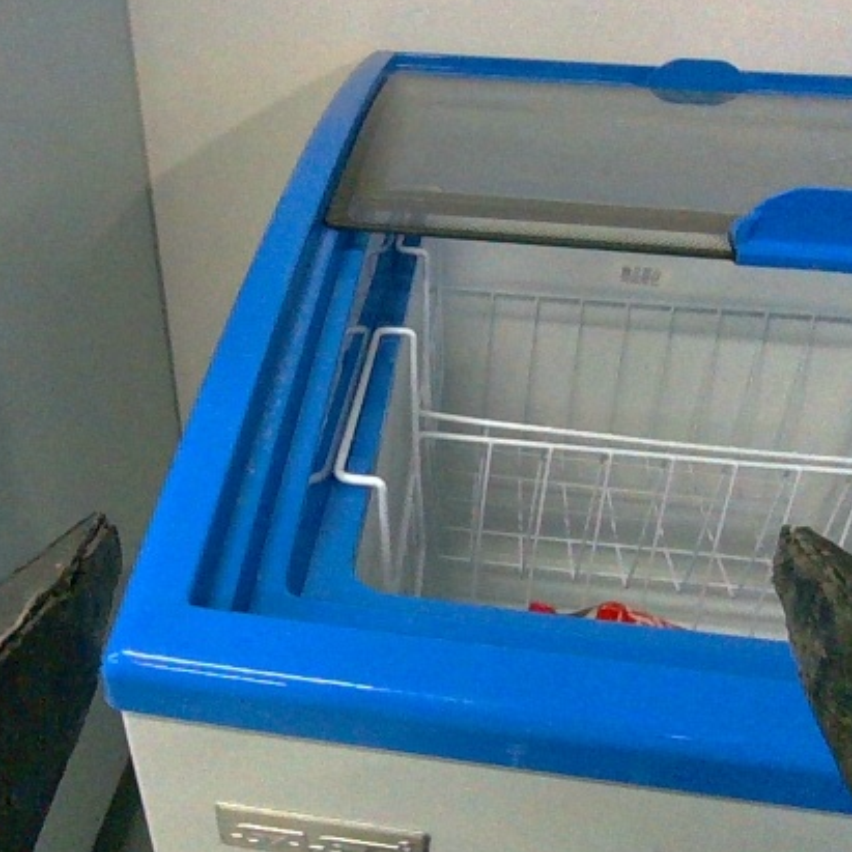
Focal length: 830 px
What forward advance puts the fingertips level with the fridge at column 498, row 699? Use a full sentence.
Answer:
Counting only the direction the gripper points, the fridge at column 498, row 699 is ahead of the jaw tips by 2.8in.
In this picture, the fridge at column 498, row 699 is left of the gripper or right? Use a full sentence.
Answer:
To bring the tool in line with the fridge at column 498, row 699, nudge it right.
